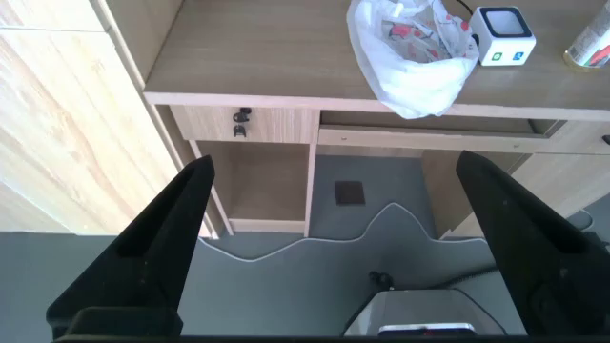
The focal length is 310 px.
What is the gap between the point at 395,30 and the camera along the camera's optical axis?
690mm

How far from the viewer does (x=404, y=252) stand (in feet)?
3.770

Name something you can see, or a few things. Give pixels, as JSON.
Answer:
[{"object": "bag", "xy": [414, 57]}]

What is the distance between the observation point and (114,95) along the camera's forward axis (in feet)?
1.857

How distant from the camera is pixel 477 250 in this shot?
1.171m

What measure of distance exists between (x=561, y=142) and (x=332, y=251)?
738 millimetres

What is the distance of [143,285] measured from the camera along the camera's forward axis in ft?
0.258

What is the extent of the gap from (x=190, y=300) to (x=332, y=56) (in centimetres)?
87.9

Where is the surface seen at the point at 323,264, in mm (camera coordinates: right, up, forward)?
(71, -303, 1113)

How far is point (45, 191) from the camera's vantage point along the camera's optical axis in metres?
0.839

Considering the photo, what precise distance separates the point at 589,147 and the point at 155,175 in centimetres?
101.6

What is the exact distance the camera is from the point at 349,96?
577 mm

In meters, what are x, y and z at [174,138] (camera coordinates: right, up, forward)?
(-0.288, 0.091, 0.698)

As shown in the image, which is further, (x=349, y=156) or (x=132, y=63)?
(x=349, y=156)

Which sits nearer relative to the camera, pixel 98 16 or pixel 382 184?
pixel 98 16

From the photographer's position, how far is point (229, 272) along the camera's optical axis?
3.570 ft

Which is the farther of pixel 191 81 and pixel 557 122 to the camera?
pixel 557 122

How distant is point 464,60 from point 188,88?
0.479 metres
